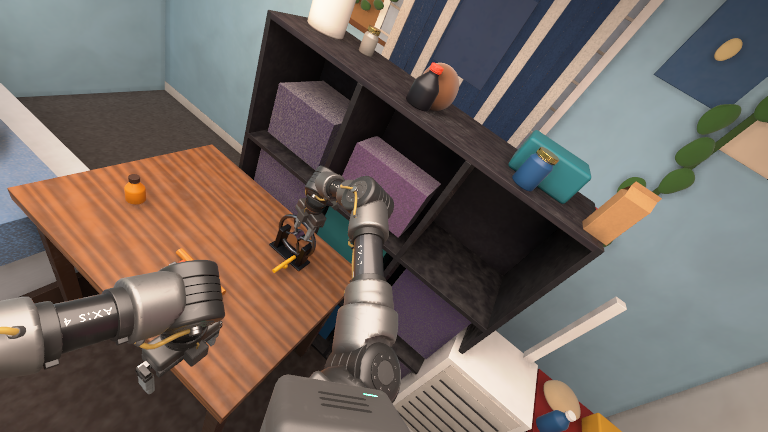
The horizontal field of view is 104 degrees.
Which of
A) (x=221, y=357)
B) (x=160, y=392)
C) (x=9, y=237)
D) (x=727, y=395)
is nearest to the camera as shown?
(x=221, y=357)

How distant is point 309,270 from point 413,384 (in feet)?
2.414

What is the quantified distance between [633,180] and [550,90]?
1.925 feet

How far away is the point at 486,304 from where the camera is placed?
1.270 metres

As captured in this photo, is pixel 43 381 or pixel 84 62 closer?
pixel 43 381

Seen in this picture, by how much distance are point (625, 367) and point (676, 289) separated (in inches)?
23.97

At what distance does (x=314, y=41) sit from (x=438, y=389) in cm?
148.0

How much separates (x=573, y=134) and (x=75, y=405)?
99.10 inches

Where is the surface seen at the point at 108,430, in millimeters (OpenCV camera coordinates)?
(-1125, 876, 1239)

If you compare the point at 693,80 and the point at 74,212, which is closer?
the point at 74,212

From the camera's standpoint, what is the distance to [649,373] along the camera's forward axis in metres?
1.775

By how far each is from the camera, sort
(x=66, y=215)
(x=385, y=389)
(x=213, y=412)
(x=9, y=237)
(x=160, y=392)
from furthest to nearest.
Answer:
(x=160, y=392) → (x=9, y=237) → (x=66, y=215) → (x=213, y=412) → (x=385, y=389)

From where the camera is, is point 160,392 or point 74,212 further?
point 160,392

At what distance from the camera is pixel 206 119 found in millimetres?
2823

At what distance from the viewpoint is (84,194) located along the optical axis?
105.1 centimetres

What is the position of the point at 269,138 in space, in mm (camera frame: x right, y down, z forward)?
(-537, -364, 1425)

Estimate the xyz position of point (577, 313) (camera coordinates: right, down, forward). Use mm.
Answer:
(1175, 592, 1843)

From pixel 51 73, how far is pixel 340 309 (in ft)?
10.313

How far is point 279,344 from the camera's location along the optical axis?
98.4 cm

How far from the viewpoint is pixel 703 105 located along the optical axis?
125.1 centimetres

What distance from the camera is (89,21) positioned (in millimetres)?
2210

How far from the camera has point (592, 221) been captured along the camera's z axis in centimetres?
89.4

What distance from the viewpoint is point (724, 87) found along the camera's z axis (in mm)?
1197
